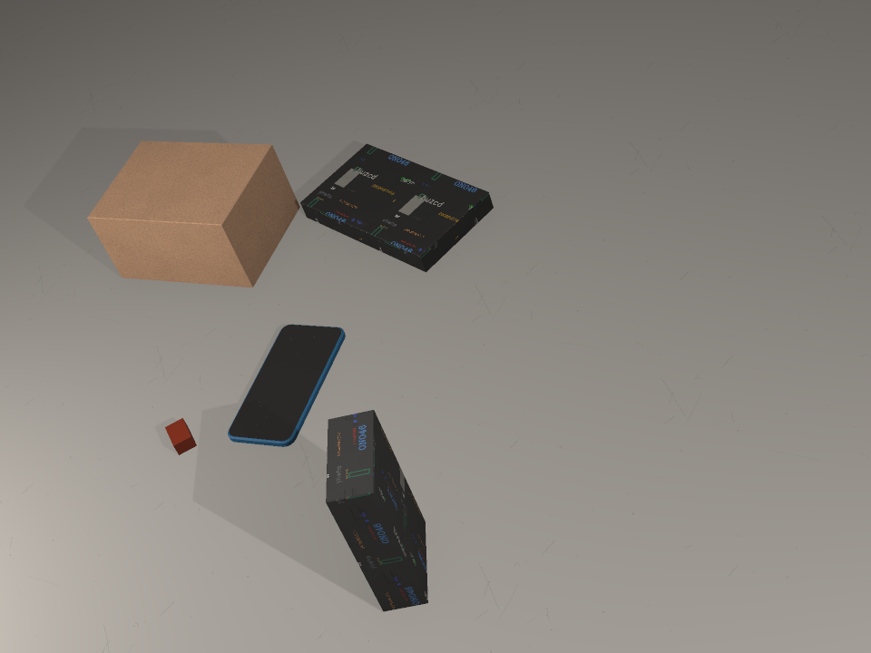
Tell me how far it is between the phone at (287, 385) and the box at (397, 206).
roughly 0.8 ft
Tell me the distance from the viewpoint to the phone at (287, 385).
roughly 5.0 ft
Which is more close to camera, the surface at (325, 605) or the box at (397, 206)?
the surface at (325, 605)
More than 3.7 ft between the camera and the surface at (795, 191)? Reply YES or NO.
YES
